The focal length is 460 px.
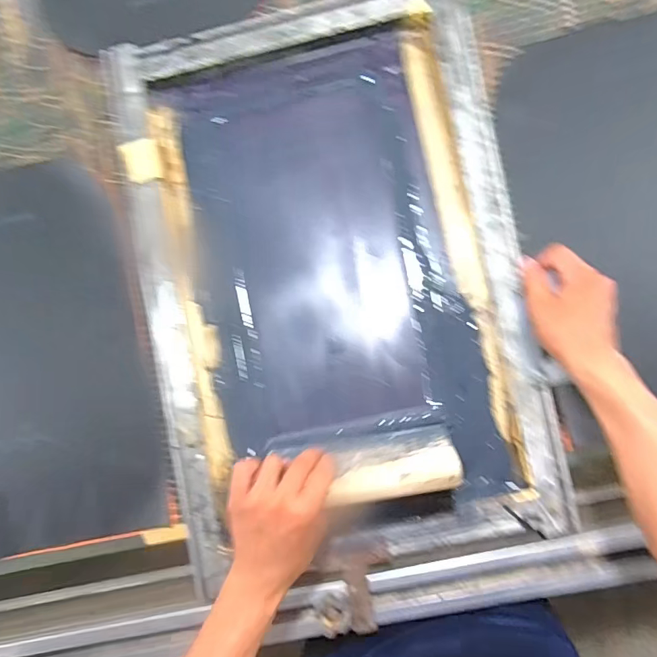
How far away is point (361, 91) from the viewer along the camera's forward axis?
1.895 ft

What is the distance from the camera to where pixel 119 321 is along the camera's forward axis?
610mm

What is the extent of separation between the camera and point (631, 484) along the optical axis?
34.5 centimetres

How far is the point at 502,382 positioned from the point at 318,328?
223 mm

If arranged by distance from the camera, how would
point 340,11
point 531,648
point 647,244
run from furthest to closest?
point 340,11, point 647,244, point 531,648

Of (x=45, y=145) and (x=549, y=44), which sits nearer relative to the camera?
(x=549, y=44)

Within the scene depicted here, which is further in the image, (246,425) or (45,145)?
(45,145)

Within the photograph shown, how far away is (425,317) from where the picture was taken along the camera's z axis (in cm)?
53.1

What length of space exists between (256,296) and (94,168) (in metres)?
0.26

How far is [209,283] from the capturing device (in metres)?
0.57

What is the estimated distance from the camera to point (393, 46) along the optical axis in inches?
22.58

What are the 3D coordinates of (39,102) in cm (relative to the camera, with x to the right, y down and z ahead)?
(-36.0, -27.8, 62.6)

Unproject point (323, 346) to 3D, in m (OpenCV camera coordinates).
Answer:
(-0.005, 0.023, 0.551)

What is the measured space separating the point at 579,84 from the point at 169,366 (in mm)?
585

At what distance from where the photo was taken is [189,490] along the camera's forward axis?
50.4 centimetres

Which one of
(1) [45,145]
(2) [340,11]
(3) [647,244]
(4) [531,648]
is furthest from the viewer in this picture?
(1) [45,145]

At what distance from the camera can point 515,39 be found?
0.57 m

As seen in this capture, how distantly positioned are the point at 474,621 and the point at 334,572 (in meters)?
0.18

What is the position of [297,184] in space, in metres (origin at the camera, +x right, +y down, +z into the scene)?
(-0.036, -0.170, 0.574)

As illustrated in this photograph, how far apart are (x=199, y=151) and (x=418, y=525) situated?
0.51m

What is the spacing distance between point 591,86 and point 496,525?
0.52 m

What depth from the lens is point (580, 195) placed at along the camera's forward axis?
568 millimetres
